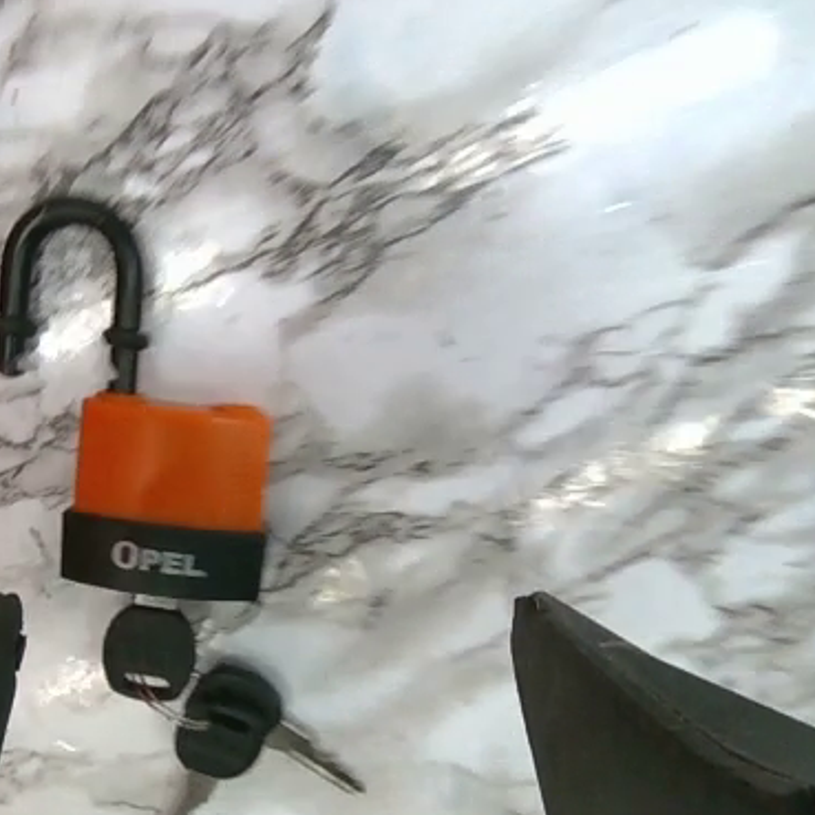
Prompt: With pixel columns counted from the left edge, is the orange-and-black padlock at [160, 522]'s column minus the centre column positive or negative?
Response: negative

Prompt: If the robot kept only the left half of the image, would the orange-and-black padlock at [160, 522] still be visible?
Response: yes

